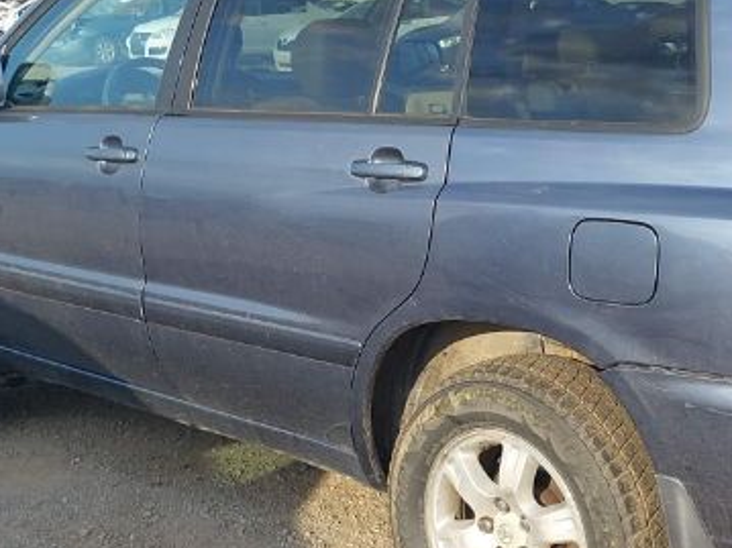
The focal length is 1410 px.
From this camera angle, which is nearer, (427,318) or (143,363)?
(427,318)

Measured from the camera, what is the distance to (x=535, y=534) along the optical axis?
10.9 ft

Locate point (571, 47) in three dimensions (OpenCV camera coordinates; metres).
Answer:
(0.48, -0.53, 3.30)

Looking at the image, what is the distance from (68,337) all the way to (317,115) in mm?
1314

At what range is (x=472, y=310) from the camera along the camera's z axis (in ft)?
10.9

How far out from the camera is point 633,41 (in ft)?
10.5

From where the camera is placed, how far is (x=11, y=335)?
489 cm

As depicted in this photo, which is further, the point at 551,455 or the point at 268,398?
the point at 268,398

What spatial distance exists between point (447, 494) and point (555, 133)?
3.10 ft

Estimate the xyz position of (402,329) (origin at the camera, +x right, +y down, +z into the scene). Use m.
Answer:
(0.09, 0.14, 3.51)

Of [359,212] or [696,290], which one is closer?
[696,290]

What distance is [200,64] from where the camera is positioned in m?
4.19

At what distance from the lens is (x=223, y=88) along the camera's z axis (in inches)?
162

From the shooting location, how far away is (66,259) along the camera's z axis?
452cm

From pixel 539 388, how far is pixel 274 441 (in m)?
1.12

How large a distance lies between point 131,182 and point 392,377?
1073mm

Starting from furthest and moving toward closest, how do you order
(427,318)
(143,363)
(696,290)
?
(143,363) > (427,318) > (696,290)

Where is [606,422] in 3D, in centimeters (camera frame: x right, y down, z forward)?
(54, 33, 312)

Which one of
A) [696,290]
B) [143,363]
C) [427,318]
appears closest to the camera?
[696,290]

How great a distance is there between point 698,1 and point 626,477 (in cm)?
106

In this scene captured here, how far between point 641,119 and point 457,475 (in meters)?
0.99

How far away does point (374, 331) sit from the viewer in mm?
3598

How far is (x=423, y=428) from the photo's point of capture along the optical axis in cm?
348
